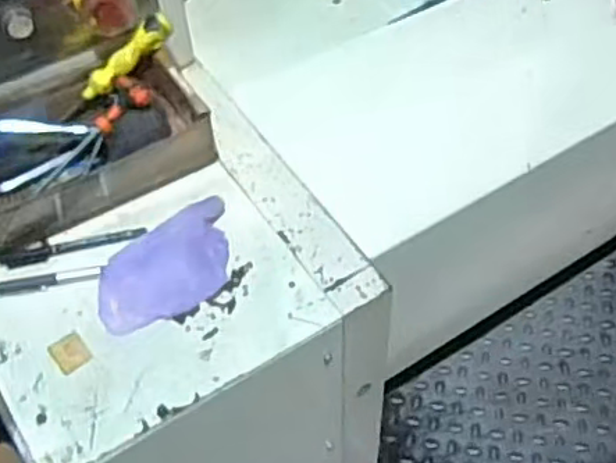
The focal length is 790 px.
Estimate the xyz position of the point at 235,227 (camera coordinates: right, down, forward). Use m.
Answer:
(-0.072, -0.004, 0.801)

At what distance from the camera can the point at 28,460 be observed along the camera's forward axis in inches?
25.97

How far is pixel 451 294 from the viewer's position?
1448 millimetres

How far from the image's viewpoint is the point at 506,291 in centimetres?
144.5

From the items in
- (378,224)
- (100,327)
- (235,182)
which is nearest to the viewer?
(100,327)

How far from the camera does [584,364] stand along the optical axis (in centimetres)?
125.1

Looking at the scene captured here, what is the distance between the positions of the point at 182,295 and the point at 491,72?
540mm

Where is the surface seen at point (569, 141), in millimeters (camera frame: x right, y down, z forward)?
(379, -131, 1119)

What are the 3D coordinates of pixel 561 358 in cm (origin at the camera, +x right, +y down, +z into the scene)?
(41.6, 20.8, 125.8)

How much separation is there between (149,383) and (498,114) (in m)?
0.598

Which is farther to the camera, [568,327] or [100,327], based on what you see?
[568,327]

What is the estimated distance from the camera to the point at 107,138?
82.2 centimetres

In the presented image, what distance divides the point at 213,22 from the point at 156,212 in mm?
293

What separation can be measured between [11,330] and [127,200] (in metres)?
0.164

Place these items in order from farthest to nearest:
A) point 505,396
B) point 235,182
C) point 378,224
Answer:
point 505,396, point 378,224, point 235,182

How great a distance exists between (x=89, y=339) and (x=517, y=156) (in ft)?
2.015

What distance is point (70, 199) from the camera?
780 mm

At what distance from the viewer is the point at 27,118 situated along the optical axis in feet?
2.803

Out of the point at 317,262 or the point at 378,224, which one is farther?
the point at 378,224

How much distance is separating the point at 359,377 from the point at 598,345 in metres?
0.404

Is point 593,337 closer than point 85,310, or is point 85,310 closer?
point 85,310

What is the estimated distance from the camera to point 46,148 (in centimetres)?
86.4

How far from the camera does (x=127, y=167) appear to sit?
0.794 meters
